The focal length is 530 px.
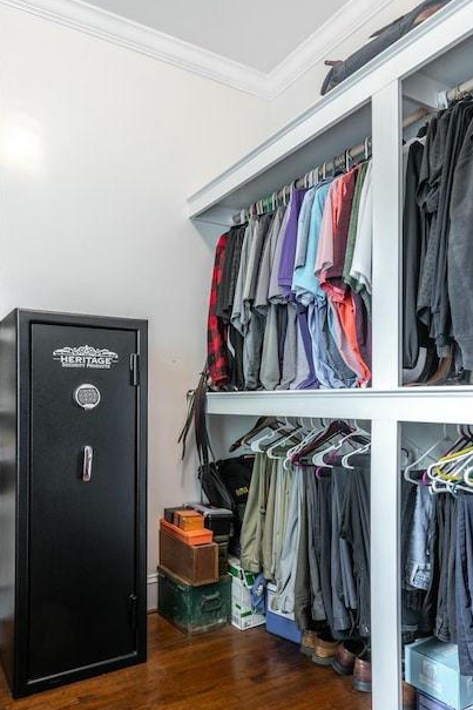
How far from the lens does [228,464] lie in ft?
9.55

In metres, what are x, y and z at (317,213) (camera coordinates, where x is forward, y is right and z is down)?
(2.21, 0.31, -0.55)

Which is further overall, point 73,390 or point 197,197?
point 197,197

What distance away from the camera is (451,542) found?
1.67m

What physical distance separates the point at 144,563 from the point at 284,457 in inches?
31.0

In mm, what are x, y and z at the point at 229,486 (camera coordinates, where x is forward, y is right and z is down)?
(2821, -42, 719)

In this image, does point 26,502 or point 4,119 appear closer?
point 26,502

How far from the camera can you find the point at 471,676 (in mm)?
1543

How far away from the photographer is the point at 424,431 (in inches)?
91.5

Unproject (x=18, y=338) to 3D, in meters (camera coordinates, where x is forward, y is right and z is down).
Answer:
(1.98, -0.83, -0.06)

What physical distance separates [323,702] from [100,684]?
869mm

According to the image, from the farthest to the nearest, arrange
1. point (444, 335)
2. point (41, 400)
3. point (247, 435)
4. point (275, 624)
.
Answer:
point (247, 435) → point (275, 624) → point (41, 400) → point (444, 335)

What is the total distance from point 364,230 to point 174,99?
5.88 ft

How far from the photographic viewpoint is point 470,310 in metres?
1.56

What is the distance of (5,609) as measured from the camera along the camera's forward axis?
2070 mm

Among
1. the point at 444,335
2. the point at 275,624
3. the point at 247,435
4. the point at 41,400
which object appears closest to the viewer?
the point at 444,335

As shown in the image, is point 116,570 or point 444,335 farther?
point 116,570

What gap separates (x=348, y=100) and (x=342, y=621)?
6.31 feet

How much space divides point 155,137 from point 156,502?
202cm

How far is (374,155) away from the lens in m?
1.87

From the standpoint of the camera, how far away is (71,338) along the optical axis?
2107mm

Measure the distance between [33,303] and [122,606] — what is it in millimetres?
1475

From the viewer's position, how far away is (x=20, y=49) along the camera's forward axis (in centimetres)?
266
